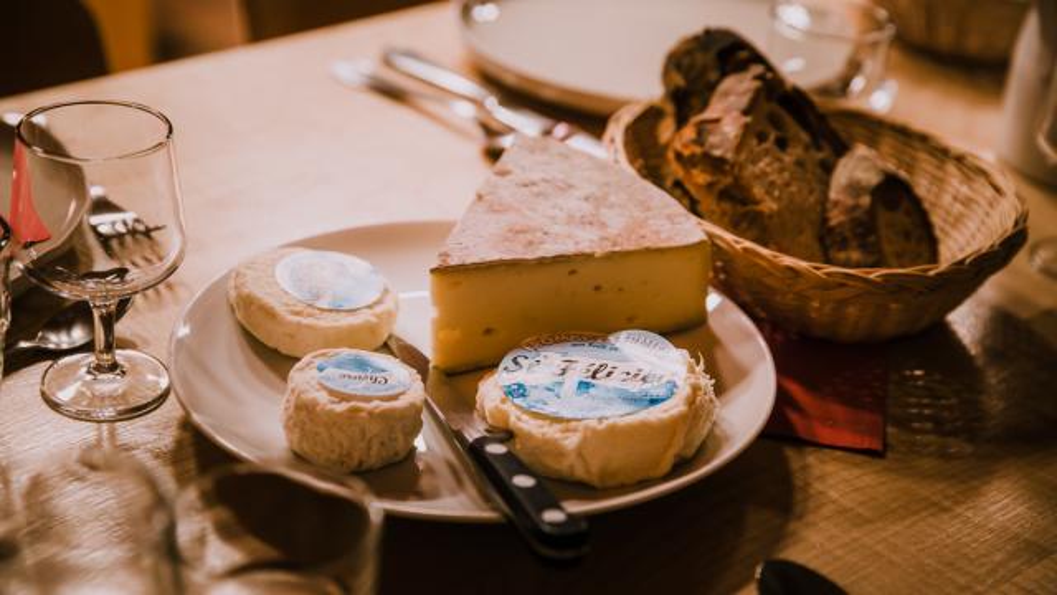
### Give me the range from the camera to the white ceramic plate at pixel (433, 470). A rough figure will do.
0.69 meters

### Give me the range from the camera to the wine glass at pixel (98, 263). A rough figure will do.
0.71 meters

### Give me the range from the camera to the small round cheese at pixel (608, 435). A rough figure will do.
0.67 meters

### Give me the range from the camera to the wedge of cheese at pixel (562, 257). A rough figure will do.
0.78 meters

### Give me the range from the camera to the cutlery on table at pixel (504, 471). A rough figure will do.
0.66 meters

### Give me the range from the camera to the wicker bread basket at pixel (849, 291). A rough figure will do.
0.78 meters

